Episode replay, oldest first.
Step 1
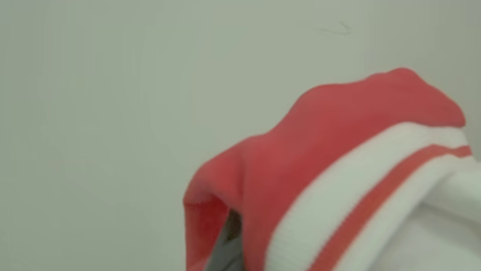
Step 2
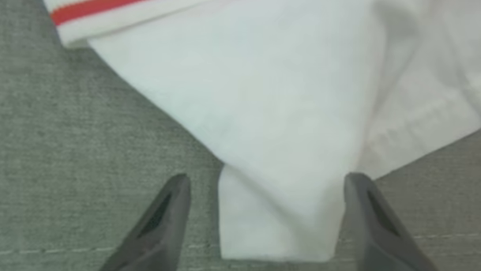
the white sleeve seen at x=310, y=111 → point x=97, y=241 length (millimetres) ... 77
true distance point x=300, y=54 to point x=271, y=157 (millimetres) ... 34
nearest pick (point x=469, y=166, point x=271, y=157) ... point x=271, y=157
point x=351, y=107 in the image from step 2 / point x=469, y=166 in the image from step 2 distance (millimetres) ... 73
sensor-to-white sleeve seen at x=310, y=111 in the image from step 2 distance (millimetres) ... 120
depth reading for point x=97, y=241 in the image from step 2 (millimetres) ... 116
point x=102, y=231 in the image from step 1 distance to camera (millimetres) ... 423
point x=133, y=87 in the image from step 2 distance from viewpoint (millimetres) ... 125
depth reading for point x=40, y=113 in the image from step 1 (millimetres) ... 387
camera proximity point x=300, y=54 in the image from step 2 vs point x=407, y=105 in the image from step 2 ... point x=300, y=54 in the image from step 2
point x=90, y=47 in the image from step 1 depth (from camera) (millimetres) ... 406
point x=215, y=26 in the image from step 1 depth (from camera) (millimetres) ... 459
